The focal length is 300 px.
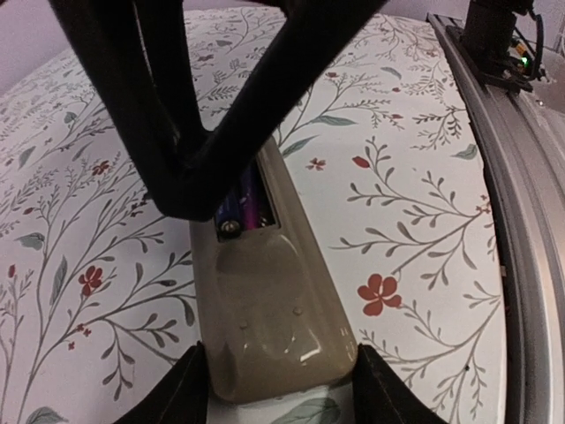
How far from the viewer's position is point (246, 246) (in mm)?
104

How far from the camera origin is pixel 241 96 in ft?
0.182

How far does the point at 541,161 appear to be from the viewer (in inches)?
6.28

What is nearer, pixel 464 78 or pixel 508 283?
pixel 508 283

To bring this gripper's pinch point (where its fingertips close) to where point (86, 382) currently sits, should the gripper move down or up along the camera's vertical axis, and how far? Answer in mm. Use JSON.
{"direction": "down", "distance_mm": 19}

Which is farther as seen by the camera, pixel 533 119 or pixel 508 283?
pixel 533 119

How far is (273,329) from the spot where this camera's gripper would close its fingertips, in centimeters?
1.8

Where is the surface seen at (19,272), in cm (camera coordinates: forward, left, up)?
(12.6, 15.0, -3.7)

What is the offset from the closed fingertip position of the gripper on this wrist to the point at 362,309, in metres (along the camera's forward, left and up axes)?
(0.016, -0.032, 0.012)

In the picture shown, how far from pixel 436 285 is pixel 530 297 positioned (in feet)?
0.171

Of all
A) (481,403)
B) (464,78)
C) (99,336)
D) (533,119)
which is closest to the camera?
(481,403)

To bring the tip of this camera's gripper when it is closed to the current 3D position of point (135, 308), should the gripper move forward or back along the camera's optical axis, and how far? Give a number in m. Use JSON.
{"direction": "forward", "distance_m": 0.020}

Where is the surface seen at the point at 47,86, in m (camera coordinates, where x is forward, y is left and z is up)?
(0.327, 0.343, 0.179)

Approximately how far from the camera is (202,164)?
0.220 ft

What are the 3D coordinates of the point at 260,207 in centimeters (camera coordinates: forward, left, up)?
(11.7, 0.8, 0.0)

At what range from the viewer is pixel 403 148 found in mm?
172

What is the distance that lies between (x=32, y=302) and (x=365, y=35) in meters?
0.407

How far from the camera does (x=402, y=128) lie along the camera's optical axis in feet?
0.611

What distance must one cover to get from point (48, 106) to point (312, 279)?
365 millimetres

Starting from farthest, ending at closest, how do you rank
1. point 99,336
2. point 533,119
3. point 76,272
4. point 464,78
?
point 464,78
point 533,119
point 76,272
point 99,336

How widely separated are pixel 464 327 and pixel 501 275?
3.7 cm

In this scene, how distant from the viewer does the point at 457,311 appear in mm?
104

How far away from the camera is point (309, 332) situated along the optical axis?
0.278 ft

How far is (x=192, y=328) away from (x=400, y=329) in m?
0.081

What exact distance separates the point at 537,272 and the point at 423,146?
0.335 feet

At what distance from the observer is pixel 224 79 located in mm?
248

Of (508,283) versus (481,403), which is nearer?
(481,403)
